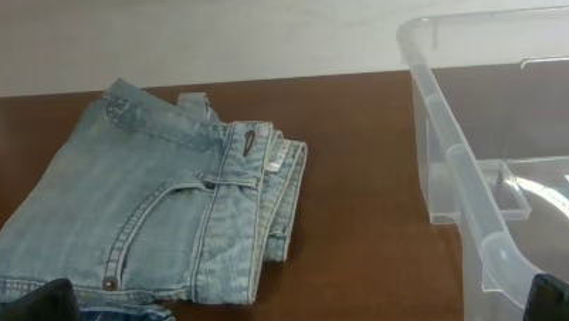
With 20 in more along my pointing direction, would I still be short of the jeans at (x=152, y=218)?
Nope
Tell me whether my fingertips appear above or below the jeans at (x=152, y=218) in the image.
Below
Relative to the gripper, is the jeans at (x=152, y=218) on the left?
Yep
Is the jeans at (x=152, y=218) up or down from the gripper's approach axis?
Down
